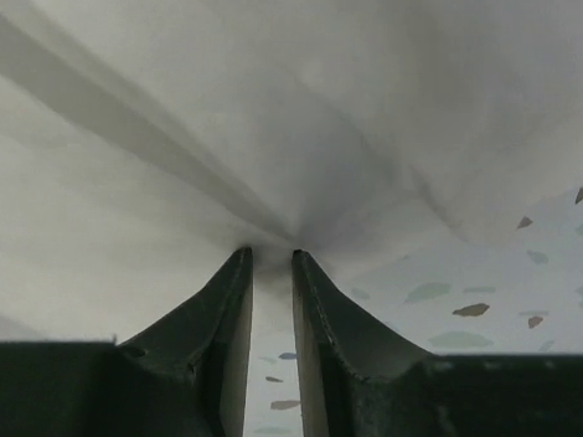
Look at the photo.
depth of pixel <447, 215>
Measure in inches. 5.5 in
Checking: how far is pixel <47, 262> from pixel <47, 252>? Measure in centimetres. 0.6 cm
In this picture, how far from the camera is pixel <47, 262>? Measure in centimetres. 16.8 cm
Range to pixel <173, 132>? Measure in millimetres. 120 mm
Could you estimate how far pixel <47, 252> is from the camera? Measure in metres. 0.163 m
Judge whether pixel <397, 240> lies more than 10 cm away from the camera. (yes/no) yes
